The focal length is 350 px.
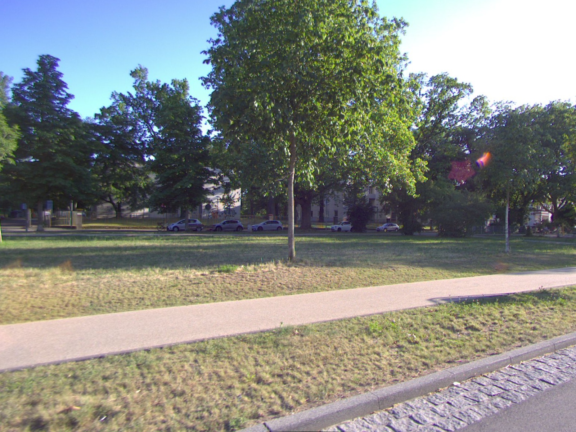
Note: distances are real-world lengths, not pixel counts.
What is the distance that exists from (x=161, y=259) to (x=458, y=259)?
9.06 meters

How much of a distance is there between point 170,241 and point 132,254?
5.29 meters

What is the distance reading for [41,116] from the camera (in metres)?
25.1

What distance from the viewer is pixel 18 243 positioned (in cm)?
1416

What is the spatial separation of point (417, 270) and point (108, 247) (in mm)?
10814

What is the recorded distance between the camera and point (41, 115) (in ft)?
82.2

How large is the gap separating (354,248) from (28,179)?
71.4ft

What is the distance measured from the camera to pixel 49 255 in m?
10.4

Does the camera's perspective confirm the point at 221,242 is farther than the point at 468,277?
Yes

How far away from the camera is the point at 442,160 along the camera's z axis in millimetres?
40916

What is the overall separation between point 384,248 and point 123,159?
144 feet

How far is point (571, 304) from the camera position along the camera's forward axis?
627 cm

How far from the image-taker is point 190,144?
28.7 meters

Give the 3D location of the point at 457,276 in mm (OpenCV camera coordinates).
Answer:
(4279, 1458, 8644)

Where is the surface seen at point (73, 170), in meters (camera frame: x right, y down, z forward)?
(-14.31, -2.93, 24.77)

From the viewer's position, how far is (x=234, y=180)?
2840 cm

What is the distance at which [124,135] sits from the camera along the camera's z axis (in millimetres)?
48132

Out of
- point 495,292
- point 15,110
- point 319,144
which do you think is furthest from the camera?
point 15,110

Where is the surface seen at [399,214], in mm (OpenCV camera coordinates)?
(10265, -119, 31891)

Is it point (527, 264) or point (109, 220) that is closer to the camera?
point (527, 264)

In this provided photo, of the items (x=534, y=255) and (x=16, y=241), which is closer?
(x=534, y=255)

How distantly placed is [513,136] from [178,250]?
1328 centimetres

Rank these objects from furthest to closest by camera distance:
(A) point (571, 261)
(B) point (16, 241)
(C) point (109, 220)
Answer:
1. (C) point (109, 220)
2. (B) point (16, 241)
3. (A) point (571, 261)
